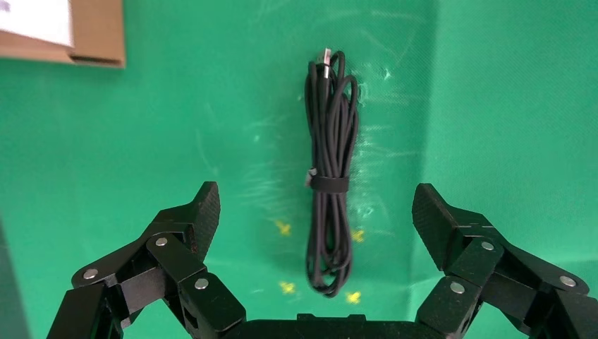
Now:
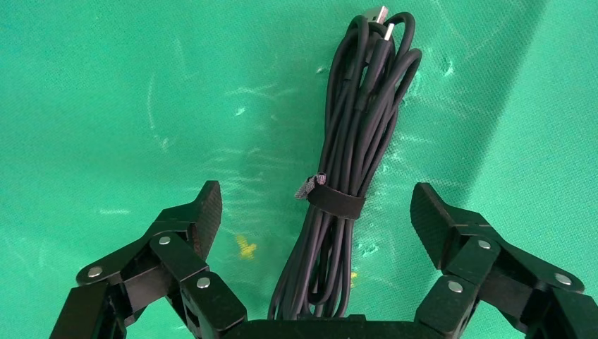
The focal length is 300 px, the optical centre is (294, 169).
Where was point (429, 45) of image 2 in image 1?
[367, 62]
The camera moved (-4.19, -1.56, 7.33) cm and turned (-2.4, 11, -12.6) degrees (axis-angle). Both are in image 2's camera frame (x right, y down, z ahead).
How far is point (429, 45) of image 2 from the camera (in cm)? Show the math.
Match in image 1: (367, 62)
Lens distortion: small
With the camera's turn undone = (367, 62) rotated by (2.4, -11, 12.6) degrees = (331, 64)
Shift in x = 331 − 429 = -98 px
Pixels from centre = 331 − 294 = 37 px
Depth = (focal length × move right − pixels from centre × move ahead) / shift = (300 × (-4.19) − 37 × 7.33) / (-98) = (-1257 − 271.21) / (-98) = -1528.21 / (-98) = 15.6 cm
